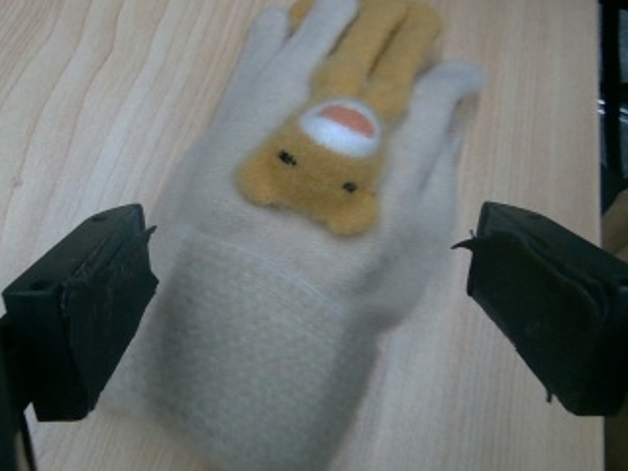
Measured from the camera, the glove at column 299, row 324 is 11.2 centimetres away.
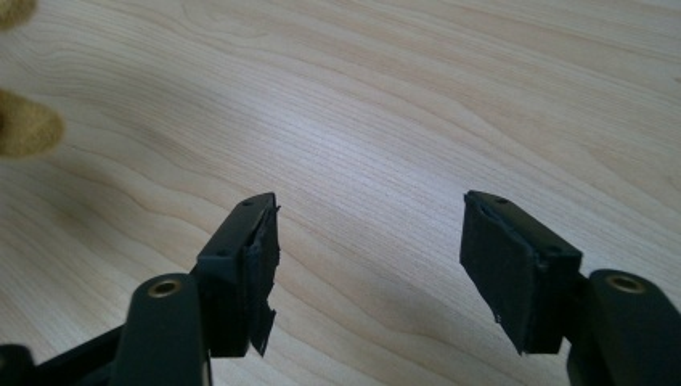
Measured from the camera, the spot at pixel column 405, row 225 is 15.6 centimetres away.
